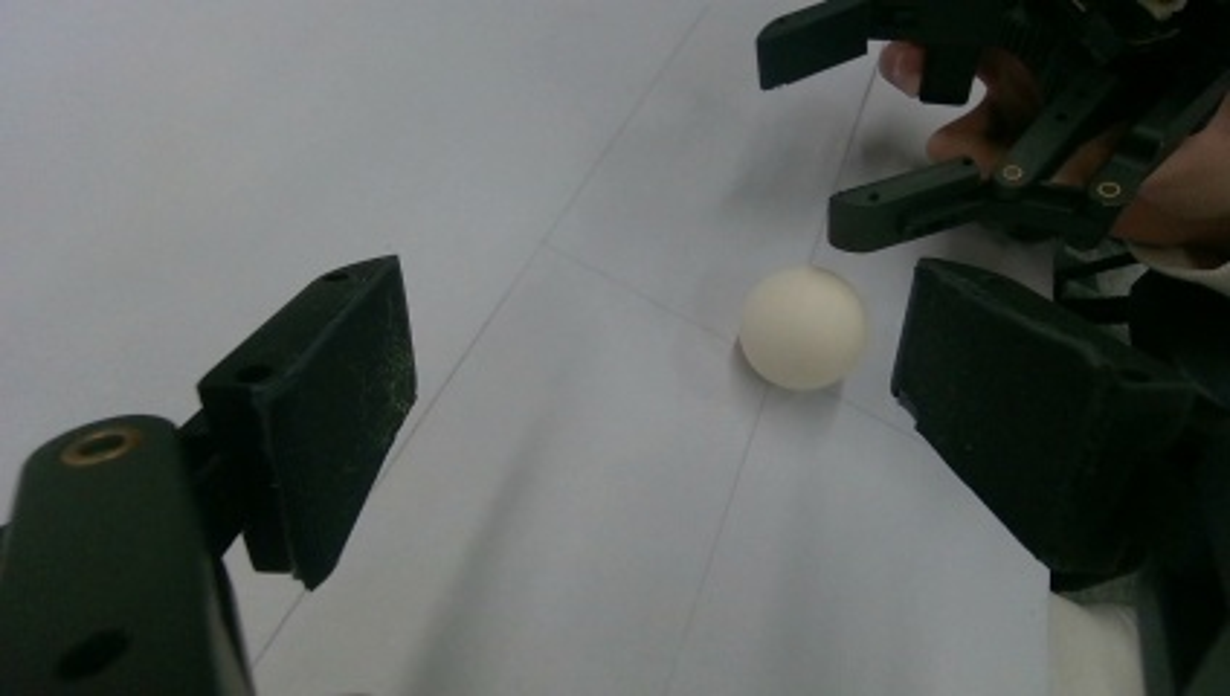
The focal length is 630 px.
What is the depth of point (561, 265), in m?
0.220
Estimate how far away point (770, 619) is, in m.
0.176
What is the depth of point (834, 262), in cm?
25.6
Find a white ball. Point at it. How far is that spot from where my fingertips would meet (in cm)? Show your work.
Where the fingertips would meet: pixel (642, 320), depth ≈ 10.8 cm
White ball: pixel (805, 314), depth ≈ 18.9 cm
Forward = object depth − fingertip depth = 18.9 − 10.8 = 8.1 cm
Right of the fingertips ≈ 5.3 cm
Down from the fingertips ≈ -0.5 cm
Distance = √(forward² + right² + down²) = √(8.1² + 5.3² + (-0.5)²) = 9.7 cm
